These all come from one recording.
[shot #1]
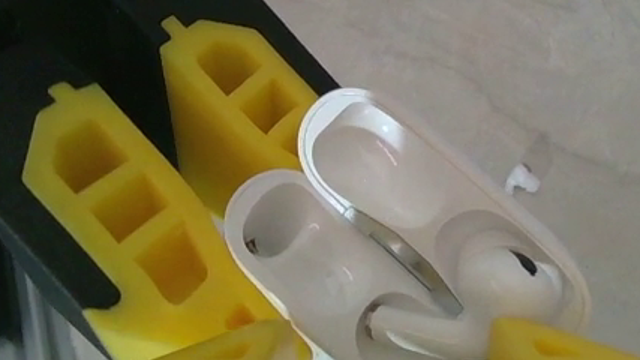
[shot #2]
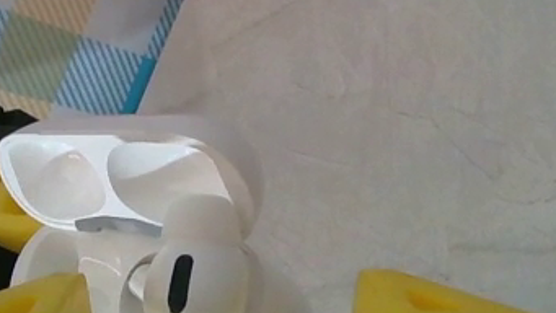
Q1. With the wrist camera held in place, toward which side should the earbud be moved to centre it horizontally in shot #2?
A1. right

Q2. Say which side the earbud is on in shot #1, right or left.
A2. right

